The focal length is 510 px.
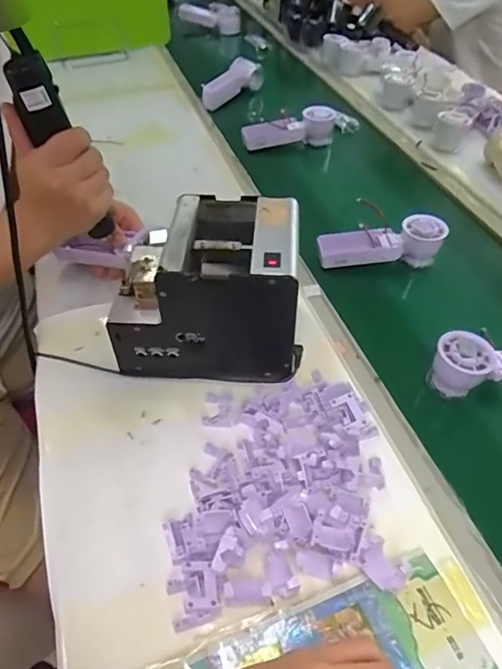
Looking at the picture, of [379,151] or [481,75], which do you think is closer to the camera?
[379,151]

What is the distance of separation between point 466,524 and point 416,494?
1.90 inches

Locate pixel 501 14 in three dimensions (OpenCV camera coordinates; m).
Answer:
(0.613, -0.783, 1.242)

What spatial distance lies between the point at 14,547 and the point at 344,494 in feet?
1.480

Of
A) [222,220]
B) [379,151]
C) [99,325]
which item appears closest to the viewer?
[222,220]

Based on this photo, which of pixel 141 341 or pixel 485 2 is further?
pixel 485 2

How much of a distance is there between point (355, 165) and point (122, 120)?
0.473 m

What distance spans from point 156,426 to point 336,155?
71.9cm

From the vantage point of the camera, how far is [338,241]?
677mm

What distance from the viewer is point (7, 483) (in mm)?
672

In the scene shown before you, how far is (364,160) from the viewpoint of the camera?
3.318 feet

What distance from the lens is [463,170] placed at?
880mm

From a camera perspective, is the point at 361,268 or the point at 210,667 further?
the point at 361,268

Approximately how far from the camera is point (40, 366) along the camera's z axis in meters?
0.553

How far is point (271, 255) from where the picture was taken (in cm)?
44.6

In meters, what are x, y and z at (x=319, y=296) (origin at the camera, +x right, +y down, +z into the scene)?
(0.084, -0.047, 0.624)

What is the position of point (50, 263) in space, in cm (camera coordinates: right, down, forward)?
(-25.9, -9.1, 65.5)

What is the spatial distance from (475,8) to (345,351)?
3.884 ft

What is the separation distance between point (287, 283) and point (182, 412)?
0.168m

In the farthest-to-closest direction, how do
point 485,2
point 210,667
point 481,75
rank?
point 481,75 > point 485,2 > point 210,667

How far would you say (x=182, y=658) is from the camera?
1.190 feet

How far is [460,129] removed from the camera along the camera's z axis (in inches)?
34.87

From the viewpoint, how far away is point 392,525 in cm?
42.4
